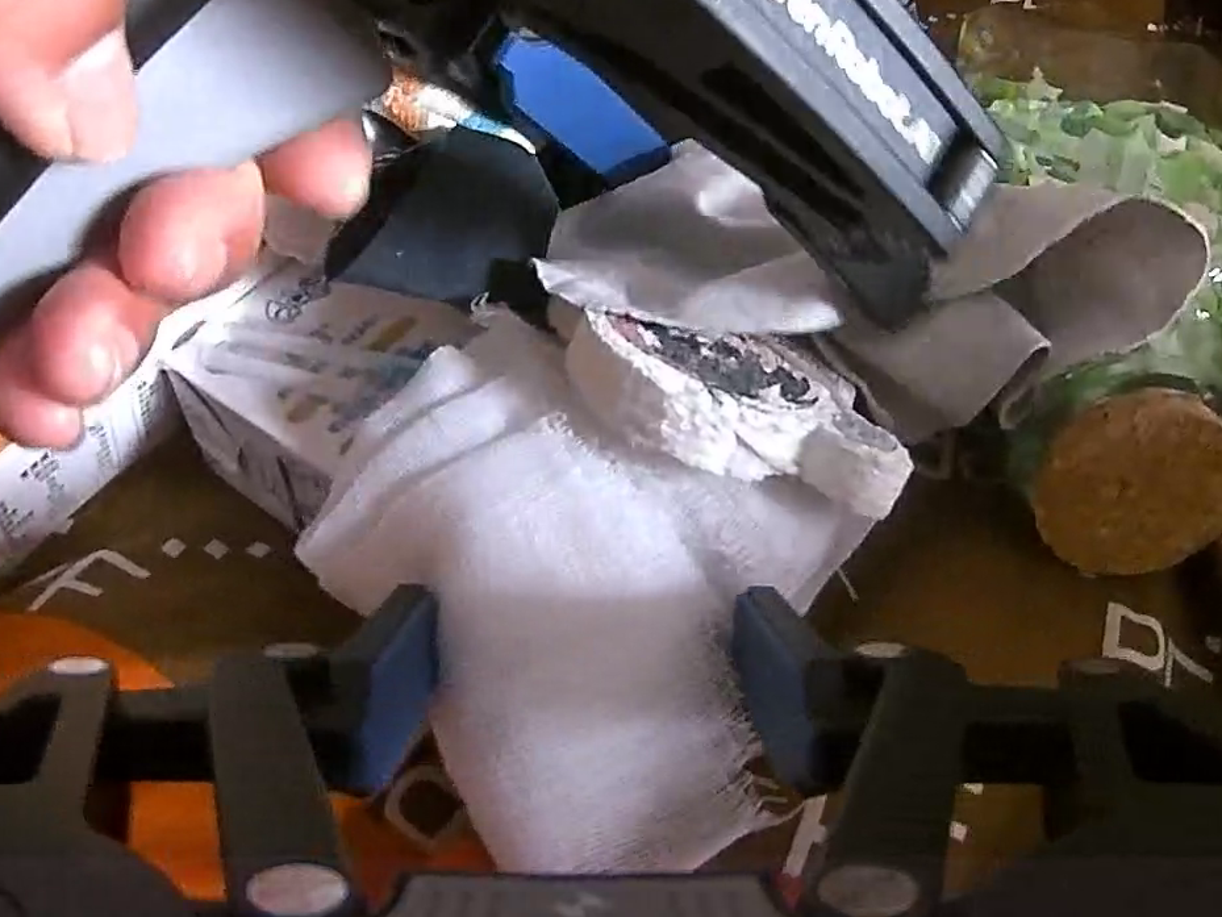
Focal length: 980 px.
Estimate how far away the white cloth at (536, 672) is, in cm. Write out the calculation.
Actual size ≈ 6.4 cm
Endpoints: (464, 800), (661, 456)
Size in pixels = √((661 - 464)² + (800 - 456)²) = 396 px
Distance = focal length × actual size / size in pixels = 980 × 6.4 / 396 = 15.8 cm
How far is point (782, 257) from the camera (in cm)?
18.7
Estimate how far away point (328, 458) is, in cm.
18.0
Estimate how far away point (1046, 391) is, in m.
0.168
